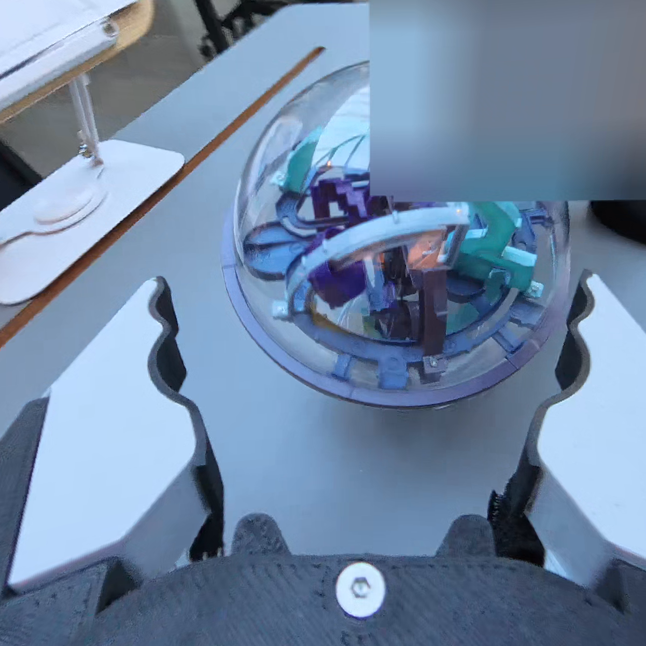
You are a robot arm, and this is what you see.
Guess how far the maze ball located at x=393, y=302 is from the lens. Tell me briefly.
I'd estimate 161mm.
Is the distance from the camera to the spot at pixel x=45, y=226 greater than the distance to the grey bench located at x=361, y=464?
Yes
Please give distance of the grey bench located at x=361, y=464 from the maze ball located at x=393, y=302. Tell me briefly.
It comes to 119mm.
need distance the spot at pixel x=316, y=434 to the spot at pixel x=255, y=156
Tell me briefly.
Approximately 161mm.
